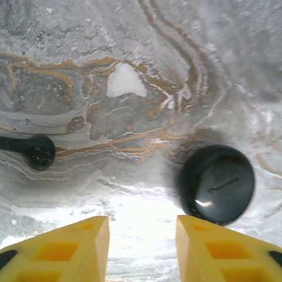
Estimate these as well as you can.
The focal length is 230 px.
- Which one is more distant from the lens: the surface at (148, 182) or the surface at (27, 226)?
- The surface at (148, 182) is further.
- dist the case at pixel (217, 184) to the surface at (31, 26) (mm)?
- Roughly 122 millimetres.
- Is it the case that the case at pixel (217, 184) lies farther from the camera than the surface at (38, 256)? (yes/no)
- Yes
- The surface at (268, 65) is it farther from camera than the surface at (31, 26)? (yes/no)
- Yes
- Estimate depth: the surface at (80, 46). (Unit: mm)
- The surface at (80, 46) sits about 112 millimetres away.
- Camera distance of the surface at (161, 260) (mm)?
- The camera is 146 millimetres from the surface at (161, 260).
